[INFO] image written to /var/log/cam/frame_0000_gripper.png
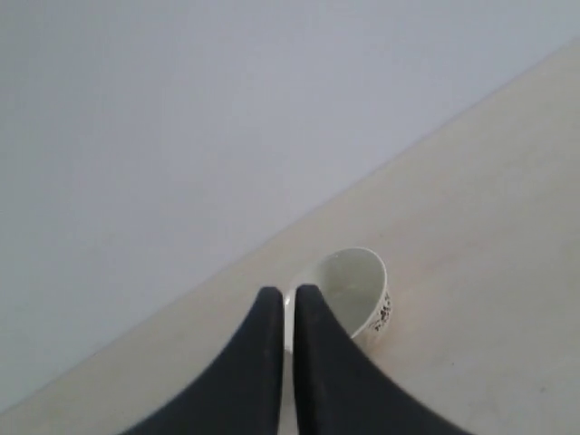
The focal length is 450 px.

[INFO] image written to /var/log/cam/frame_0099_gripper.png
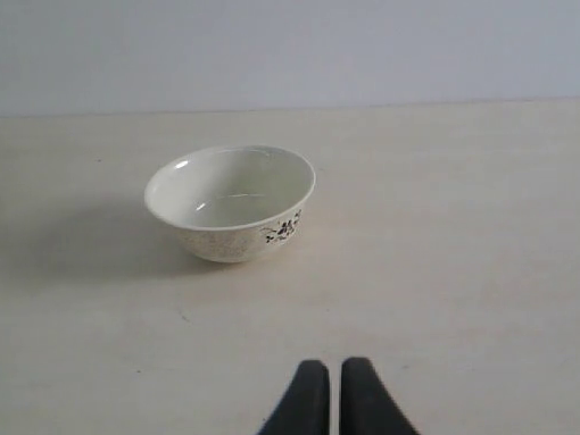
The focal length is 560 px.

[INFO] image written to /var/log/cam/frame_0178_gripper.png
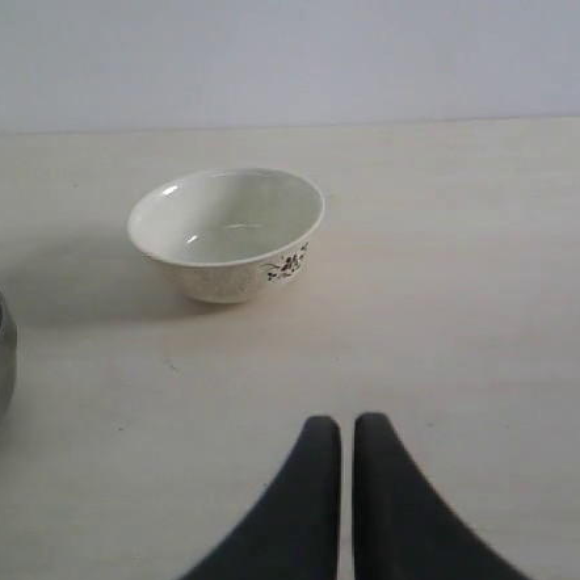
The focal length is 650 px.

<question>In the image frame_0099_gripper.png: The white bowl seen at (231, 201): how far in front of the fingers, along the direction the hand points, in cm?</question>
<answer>roughly 35.7 centimeters</answer>
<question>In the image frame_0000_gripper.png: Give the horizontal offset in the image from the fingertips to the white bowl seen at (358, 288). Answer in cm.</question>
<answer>right 7.9 centimeters</answer>
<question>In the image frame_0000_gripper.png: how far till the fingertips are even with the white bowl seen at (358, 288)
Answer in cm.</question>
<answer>roughly 31.4 centimeters</answer>
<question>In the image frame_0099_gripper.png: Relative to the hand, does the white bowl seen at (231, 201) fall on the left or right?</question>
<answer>left</answer>
